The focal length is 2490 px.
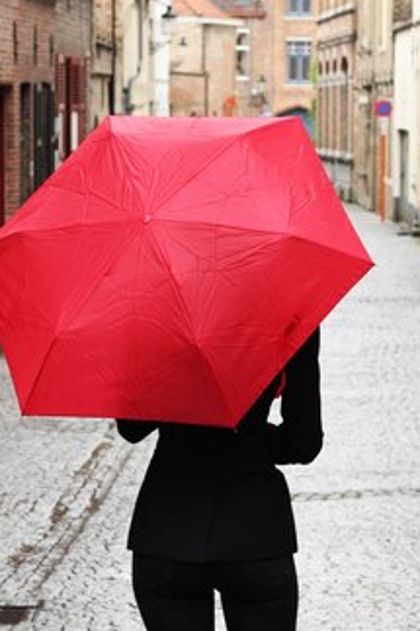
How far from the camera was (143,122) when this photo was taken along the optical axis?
615 centimetres

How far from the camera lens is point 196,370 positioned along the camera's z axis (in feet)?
18.7

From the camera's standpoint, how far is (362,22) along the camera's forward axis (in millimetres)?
72322

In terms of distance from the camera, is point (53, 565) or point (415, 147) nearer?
point (53, 565)

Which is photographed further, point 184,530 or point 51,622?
point 51,622

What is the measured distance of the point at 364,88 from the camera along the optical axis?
70.4 m

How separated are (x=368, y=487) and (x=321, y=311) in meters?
9.25

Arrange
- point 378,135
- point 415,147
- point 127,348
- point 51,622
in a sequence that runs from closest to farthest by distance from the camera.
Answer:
point 127,348 → point 51,622 → point 415,147 → point 378,135

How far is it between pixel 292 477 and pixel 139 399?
992 cm

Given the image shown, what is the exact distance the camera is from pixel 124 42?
49359mm

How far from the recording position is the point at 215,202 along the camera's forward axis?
5.87m

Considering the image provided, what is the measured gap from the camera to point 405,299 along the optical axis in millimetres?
33151

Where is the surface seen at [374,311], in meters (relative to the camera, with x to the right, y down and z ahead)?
(2.05, -0.05, 31.05)

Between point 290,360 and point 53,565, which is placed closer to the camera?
point 290,360

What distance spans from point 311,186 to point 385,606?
5.09 meters

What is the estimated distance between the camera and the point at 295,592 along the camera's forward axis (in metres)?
6.14

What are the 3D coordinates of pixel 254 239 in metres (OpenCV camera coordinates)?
(0.10, -0.18, 5.78)

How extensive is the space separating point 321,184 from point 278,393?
1.70 feet

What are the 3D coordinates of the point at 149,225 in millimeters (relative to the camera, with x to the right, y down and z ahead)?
(-141, -210, 5826)

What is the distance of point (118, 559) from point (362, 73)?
60.2 meters

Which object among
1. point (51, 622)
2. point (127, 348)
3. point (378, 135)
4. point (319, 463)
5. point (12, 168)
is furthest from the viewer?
point (378, 135)

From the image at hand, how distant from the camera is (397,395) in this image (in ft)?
68.0

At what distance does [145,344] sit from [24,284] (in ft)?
1.38
